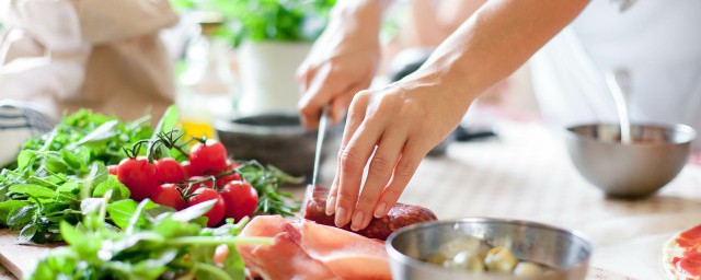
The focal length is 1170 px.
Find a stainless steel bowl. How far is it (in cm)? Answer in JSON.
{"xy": [630, 158], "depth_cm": 135.9}
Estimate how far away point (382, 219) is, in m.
1.088
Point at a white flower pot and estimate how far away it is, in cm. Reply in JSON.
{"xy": [269, 76], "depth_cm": 183.7}
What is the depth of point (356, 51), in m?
1.502
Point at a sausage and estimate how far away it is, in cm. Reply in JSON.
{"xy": [376, 224], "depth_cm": 108.6}
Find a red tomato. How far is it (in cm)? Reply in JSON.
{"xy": [138, 177], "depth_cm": 112.2}
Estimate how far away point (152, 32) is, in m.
1.499
